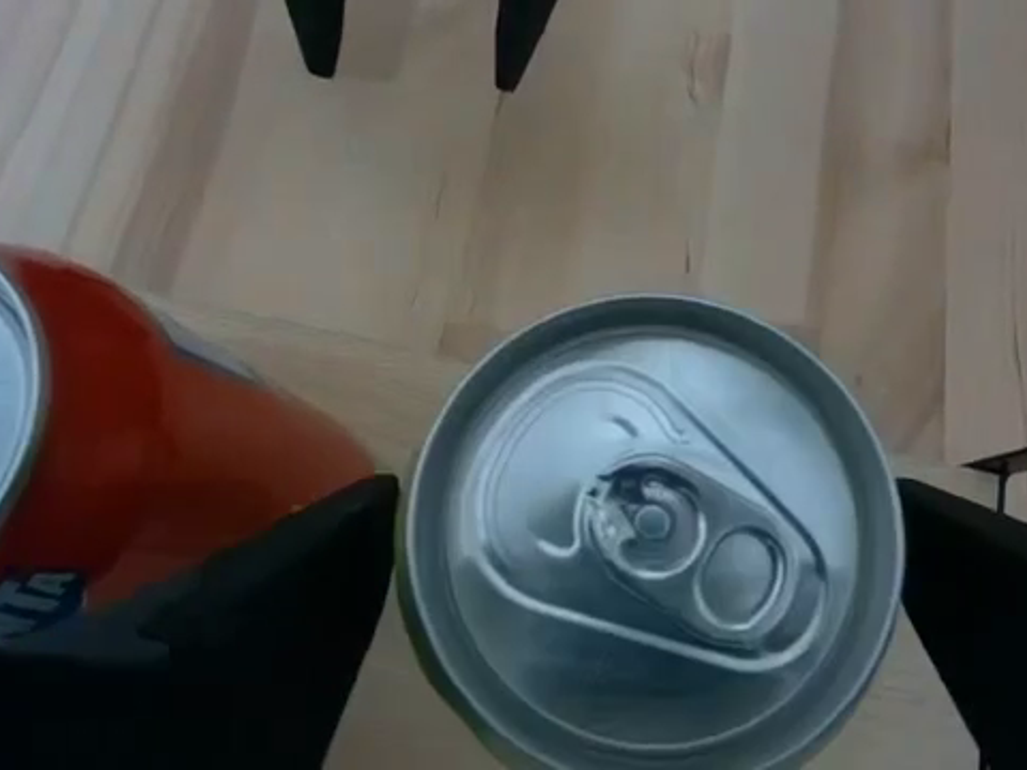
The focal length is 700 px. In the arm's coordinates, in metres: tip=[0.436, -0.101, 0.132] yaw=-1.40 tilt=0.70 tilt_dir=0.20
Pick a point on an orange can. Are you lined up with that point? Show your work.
Orange can: at (24, 471)
Spot straight below the gripper: (649, 513)
Offset right in the picture ≈ -0.089 m
Offset up in the picture ≈ 0.003 m
Picture right, in the arm's axes = (cos(yaw), sin(yaw)) = (cos(-1.40), sin(-1.40)) = (0.170, -0.985)
Picture up, in the arm's axes = (-sin(yaw), cos(yaw)) = (0.985, 0.170)
Move = offset right · picture right + offset up · picture up = -0.089 · (0.170, -0.985) + 0.003 · (0.985, 0.170) = (-0.012, 0.088) m
New position = tip + move = (0.436, -0.101) + (-0.012, 0.088) = (0.424, -0.013) m
Distance to move = √((-0.012)² + 0.088²) = 0.089 m
Lined up (within 0.02 m)? 0.089 ≥ 0.02, so no
